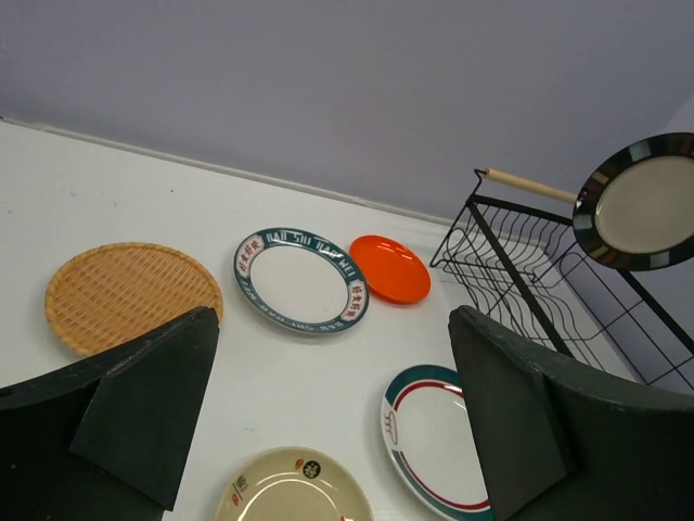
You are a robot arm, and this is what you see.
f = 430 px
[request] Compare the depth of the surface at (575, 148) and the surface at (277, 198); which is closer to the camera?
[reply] the surface at (277, 198)
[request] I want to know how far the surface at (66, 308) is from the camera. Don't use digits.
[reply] forty-three centimetres
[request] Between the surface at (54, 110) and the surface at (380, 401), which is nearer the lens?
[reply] the surface at (380, 401)
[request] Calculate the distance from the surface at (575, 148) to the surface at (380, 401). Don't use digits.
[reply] seventy centimetres
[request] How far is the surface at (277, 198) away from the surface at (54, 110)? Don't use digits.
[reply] thirty-six centimetres
